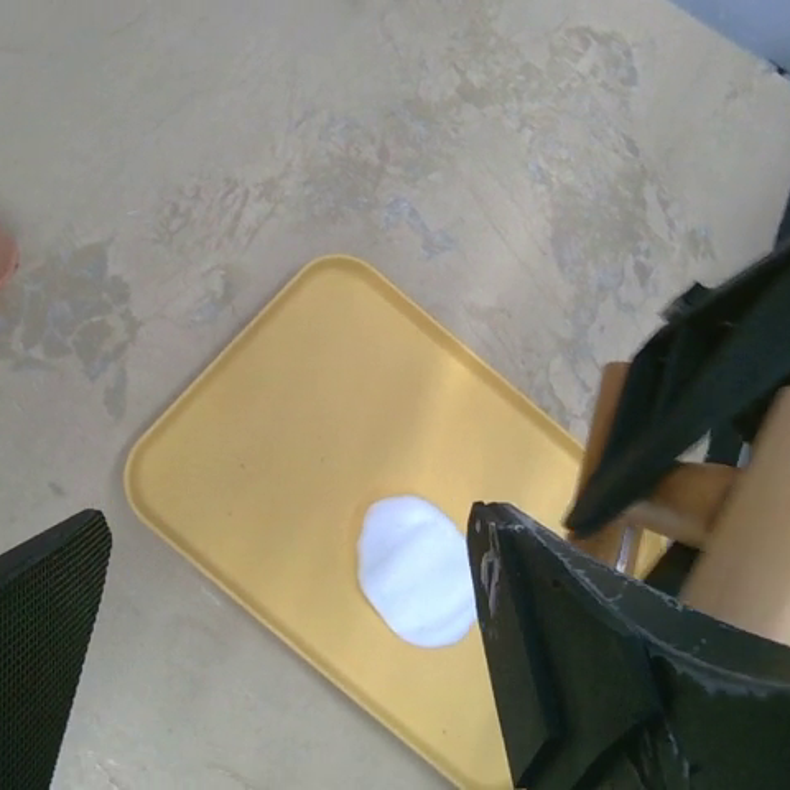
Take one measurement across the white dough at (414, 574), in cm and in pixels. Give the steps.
Physical span ≈ 9.1 cm
Edge pixels: (407, 495), (422, 646)
Span in the image = √((422 − 407)² + (646 − 495)²) = 152 px
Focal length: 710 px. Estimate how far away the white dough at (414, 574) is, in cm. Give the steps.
Depth = focal length × physical span / span in the image = 710 × 9.1 / 152 = 42.5 cm
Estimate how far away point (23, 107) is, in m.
0.468
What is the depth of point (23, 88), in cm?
47.2
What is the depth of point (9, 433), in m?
0.409
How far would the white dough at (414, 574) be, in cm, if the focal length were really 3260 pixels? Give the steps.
Depth = focal length × physical span / span in the image = 3260 × 9.1 / 152 = 195.2 cm
